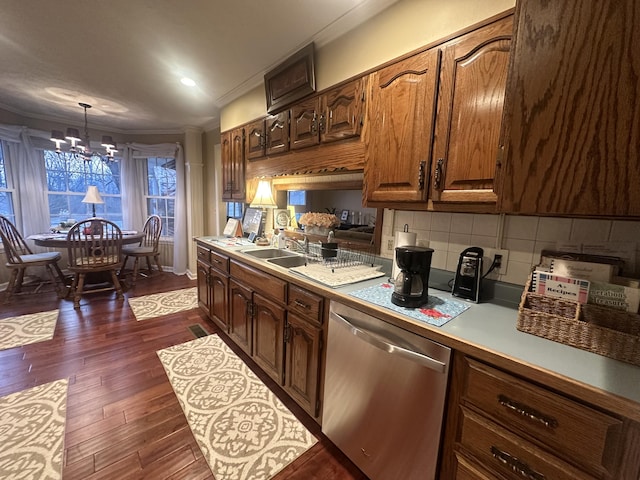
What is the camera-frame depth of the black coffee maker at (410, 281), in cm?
114.4
